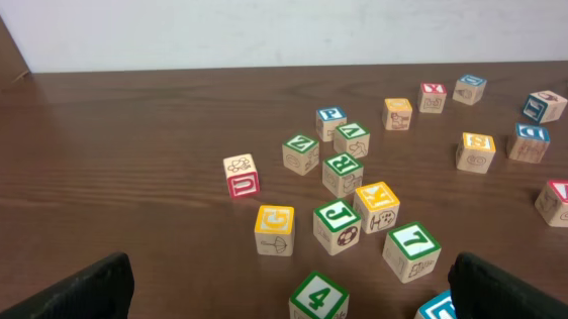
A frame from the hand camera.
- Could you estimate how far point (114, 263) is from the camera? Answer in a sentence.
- Its depth is about 8.8 centimetres.
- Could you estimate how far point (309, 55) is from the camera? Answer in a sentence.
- Its depth is about 58.9 centimetres.
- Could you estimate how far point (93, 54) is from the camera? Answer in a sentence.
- Its depth is about 61.2 centimetres.
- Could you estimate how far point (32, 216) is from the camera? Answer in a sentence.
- Its depth is about 33.3 centimetres.
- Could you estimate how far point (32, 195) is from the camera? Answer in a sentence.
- Its depth is about 35.8 centimetres.
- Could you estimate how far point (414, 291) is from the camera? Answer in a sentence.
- Its depth is about 24.9 centimetres.
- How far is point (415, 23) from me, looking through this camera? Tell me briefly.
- 54.5 centimetres from the camera.
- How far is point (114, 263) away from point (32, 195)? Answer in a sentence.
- I get 35.4 centimetres.
